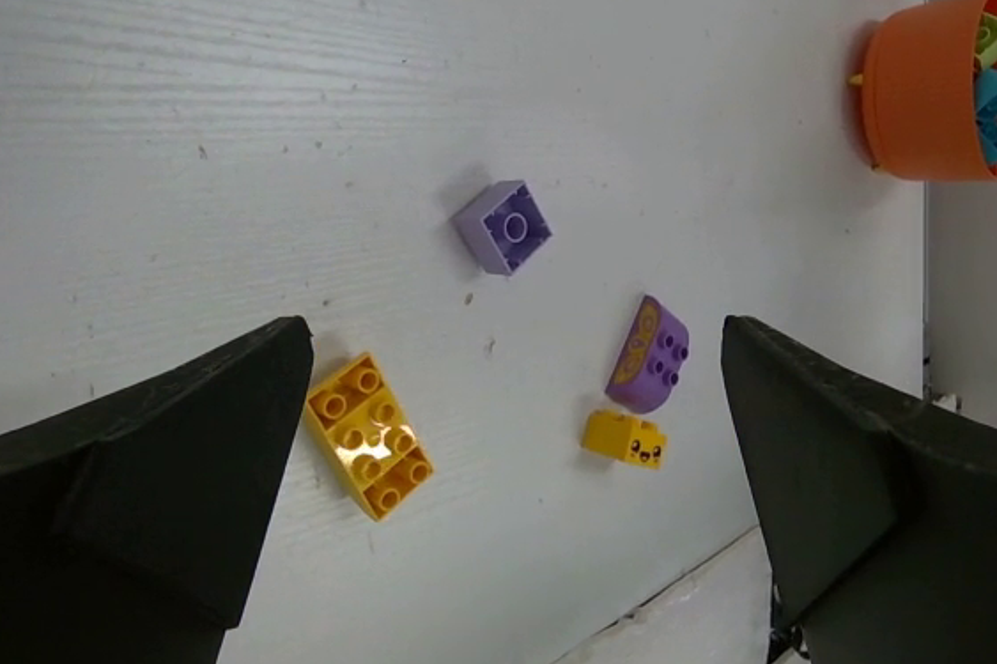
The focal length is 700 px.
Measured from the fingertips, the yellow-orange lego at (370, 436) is 15 centimeters away.
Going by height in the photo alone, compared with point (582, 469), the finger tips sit higher.
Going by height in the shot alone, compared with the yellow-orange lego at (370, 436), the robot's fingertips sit higher.
